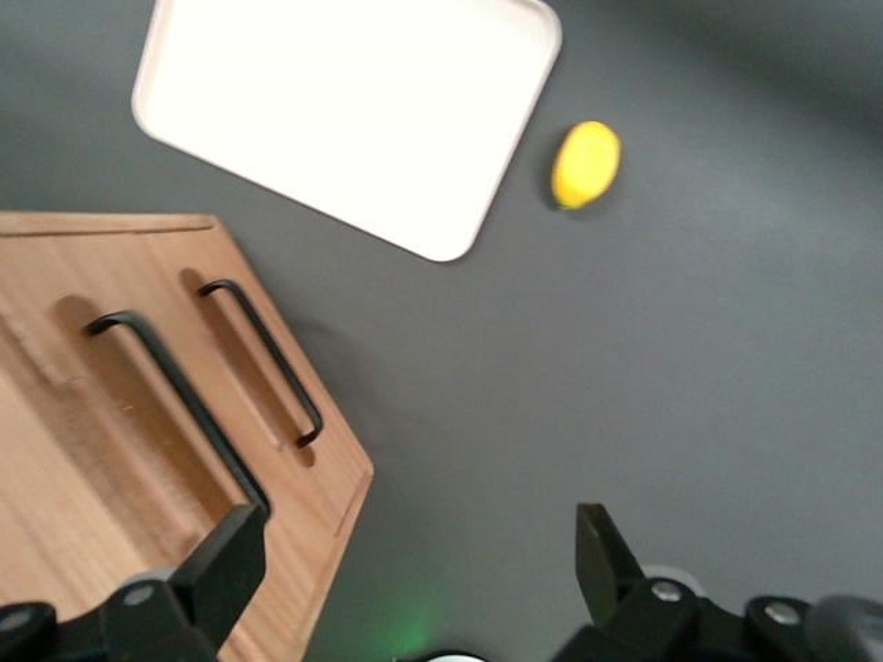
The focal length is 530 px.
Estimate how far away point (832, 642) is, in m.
0.08
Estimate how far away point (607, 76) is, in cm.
52.2
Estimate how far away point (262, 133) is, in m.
0.55
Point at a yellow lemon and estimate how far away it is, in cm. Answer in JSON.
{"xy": [587, 164], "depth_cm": 50.2}
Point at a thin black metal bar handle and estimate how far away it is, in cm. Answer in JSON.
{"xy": [225, 283], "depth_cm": 46.2}
